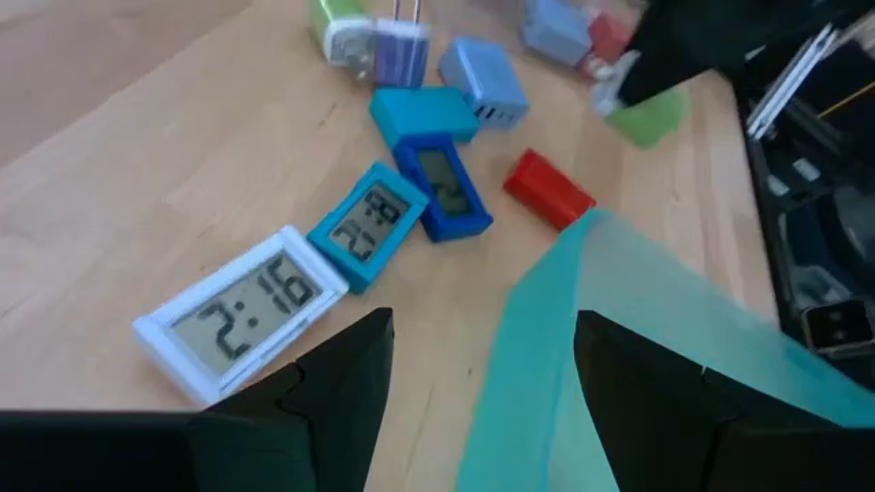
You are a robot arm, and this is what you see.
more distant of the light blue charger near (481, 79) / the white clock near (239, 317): light blue charger
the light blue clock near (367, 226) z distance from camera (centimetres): 21
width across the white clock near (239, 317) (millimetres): 36
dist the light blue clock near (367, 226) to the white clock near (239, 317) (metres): 0.08
